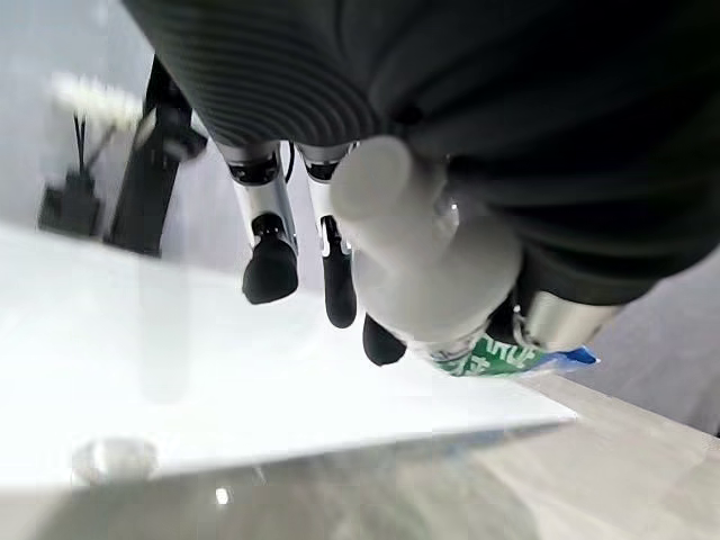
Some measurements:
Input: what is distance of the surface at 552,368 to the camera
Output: 13.2 centimeters.
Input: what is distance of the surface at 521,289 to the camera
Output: 9.0 centimeters.
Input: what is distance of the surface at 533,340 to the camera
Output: 10.0 centimeters.
